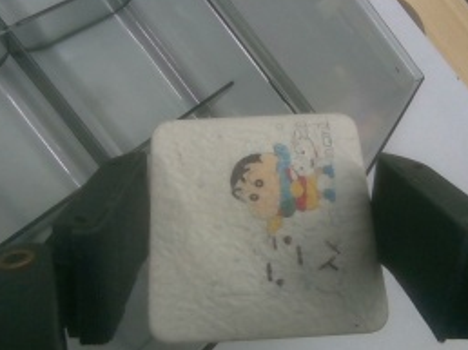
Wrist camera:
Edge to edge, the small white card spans 5cm.
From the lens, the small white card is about 8cm away.
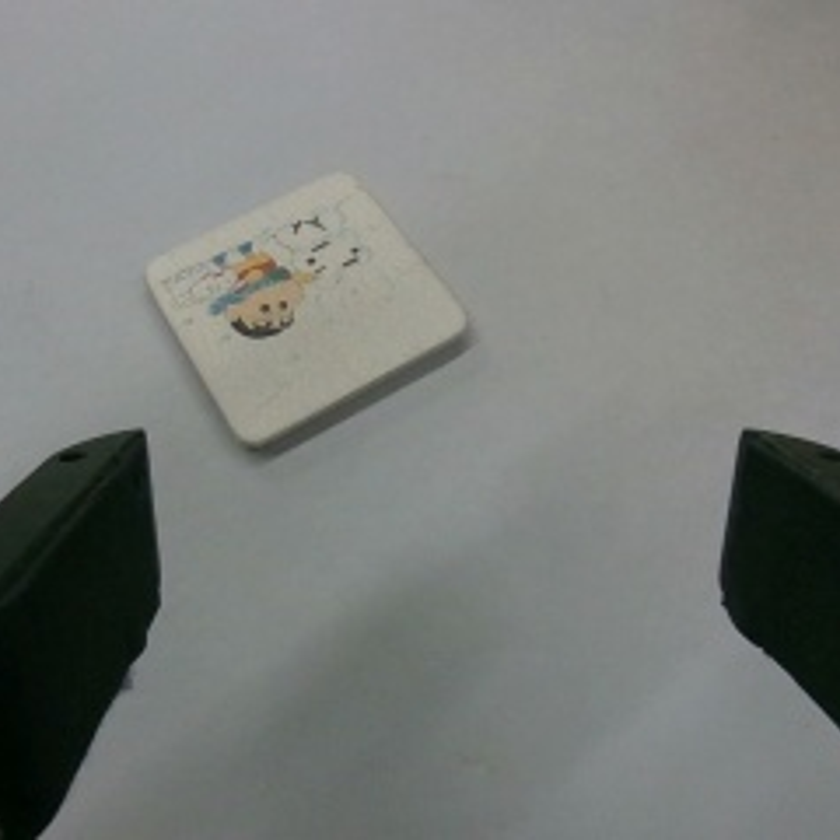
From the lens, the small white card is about 18cm away.
